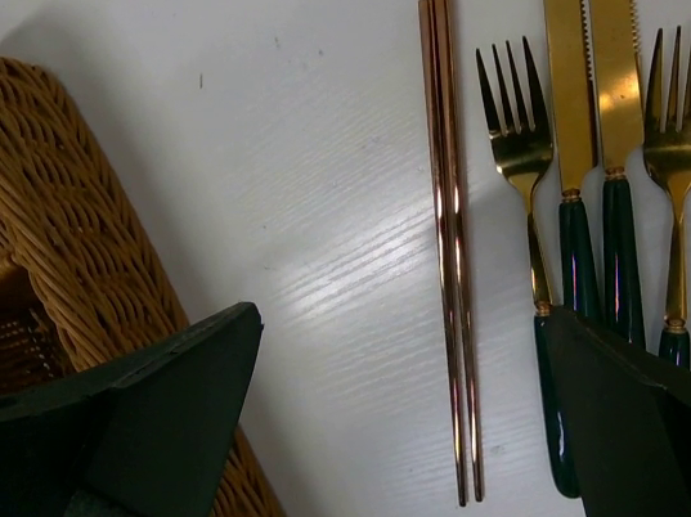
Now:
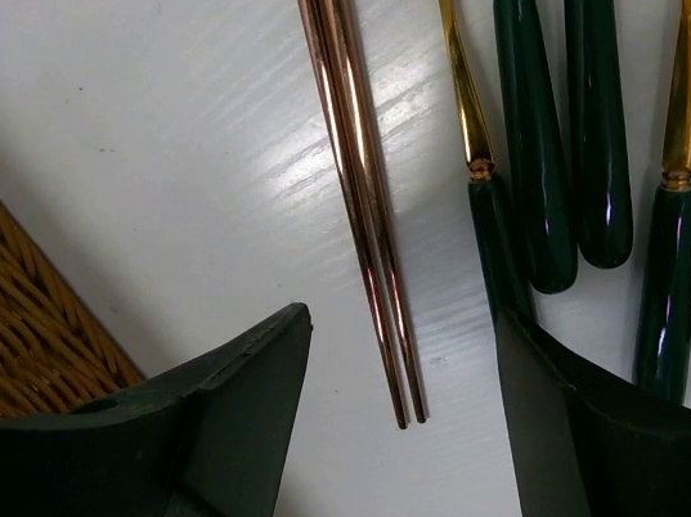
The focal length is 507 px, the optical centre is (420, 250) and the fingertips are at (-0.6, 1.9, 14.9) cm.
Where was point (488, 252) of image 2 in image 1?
[546, 365]
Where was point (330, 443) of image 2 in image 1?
[396, 516]
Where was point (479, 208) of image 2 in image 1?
[541, 334]
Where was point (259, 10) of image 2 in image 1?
[402, 190]
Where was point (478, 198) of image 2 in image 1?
[541, 327]
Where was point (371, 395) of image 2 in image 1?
[439, 475]
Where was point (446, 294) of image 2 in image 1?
[509, 395]
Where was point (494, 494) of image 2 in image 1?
out of view
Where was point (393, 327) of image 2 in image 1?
[465, 418]
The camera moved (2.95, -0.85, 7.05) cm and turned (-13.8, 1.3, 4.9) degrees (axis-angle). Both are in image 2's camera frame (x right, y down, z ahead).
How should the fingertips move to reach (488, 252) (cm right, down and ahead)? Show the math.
In image 1: (546, 365)
Lens distortion: small
Without the rotation = (546, 365) rotated by (13.8, -1.3, -4.9) degrees = (535, 231)
Parallax in x = 535 − 488 = 47 px
Pixels from centre = 535 − 420 = 115 px
Depth = (focal length × move right − pixels from centre × move ahead) ÷ parallax = (507 × 2.95 − 115 × 7.05) ÷ 47 = (1495.65 − 810.75) ÷ 47 = 684.9 ÷ 47 = 14.6 cm
Right of the camera = (x − centre x) × depth ÷ focal length = (488 − 420) × 14.6 ÷ 507 = 2.0 cm
Down from the camera = (y − centre y) × depth ÷ focal length = (252 − 250) × 14.6 ÷ 507 = 0.1 cm
From the fingertips = (right, down, depth) − fingertips = (2.0, 0.1, 14.6) − (-0.6, 1.9, 14.9) = (2.6, -1.8, -0.3) cm
Between the fingers? maybe
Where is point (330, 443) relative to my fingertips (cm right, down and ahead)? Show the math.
In image 1: (396, 516)
Lens distortion: small
Without the rotation = (396, 516) rotated by (13.8, -1.3, -4.9) degrees = (403, 377)
Parallax in x = 403 − 330 = 73 px
Pixels from centre = 403 − 420 = -17 px
Depth = (focal length × move right − pixels from centre × move ahead) ÷ parallax = (507 × 2.95 − (-17) × 7.05) ÷ 73 = (1495.65 − (-119.85)) ÷ 73 = 1615.5 ÷ 73 = 22.1 cm
Right of the camera = (x − centre x) × depth ÷ focal length = (330 − 420) × 22.1 ÷ 507 = -3.9 cm
Down from the camera = (y − centre y) × depth ÷ focal length = (443 − 250) × 22.1 ÷ 507 = 8.4 cm
From the fingertips = (right, down, depth) − fingertips = (-3.9, 8.4, 22.1) − (-0.6, 1.9, 14.9) = (-3.3, 6.5, 7.2) cm
Between the fingers? no
